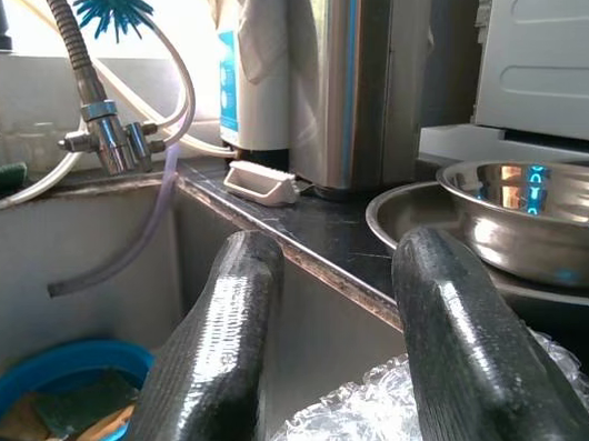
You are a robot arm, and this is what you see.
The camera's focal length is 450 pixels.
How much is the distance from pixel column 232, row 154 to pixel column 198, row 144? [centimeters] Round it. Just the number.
4
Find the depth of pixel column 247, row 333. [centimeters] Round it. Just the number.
6
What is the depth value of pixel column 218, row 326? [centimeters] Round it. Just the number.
6
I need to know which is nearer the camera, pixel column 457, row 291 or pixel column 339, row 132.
pixel column 457, row 291
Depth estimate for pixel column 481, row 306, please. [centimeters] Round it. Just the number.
7
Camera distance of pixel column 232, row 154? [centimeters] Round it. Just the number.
51
